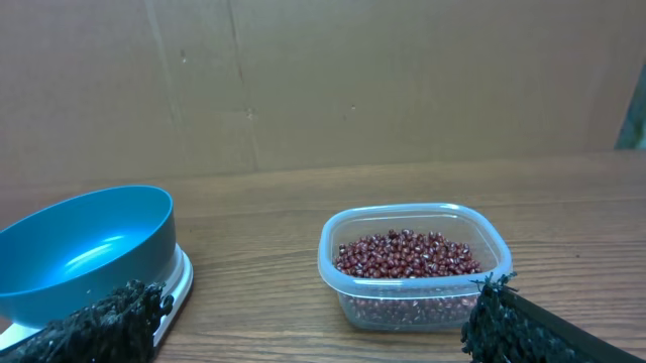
[request] Please say distance from gripper finger tip until the teal bowl at (95, 242). In millimetres, please. Digits only.
[reply] 383
[request] gripper to the white scale at (176, 273): go left or go right?
[reply] left
[request] From the fingertips, how far forward (along the gripper axis) is the white scale at (176, 273)? In millimetres, please. Digits only.
[reply] 195
